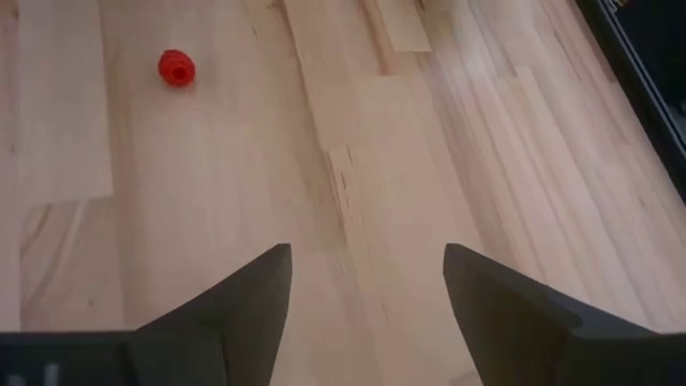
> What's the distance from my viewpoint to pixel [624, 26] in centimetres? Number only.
41.9
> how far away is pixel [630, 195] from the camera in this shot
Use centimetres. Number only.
35.0
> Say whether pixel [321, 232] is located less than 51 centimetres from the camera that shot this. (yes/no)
Yes
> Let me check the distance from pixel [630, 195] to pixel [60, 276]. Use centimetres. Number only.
48.1
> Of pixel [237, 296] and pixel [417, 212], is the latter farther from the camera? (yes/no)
Yes
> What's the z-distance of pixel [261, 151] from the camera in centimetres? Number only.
24.8
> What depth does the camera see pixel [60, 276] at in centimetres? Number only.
18.9
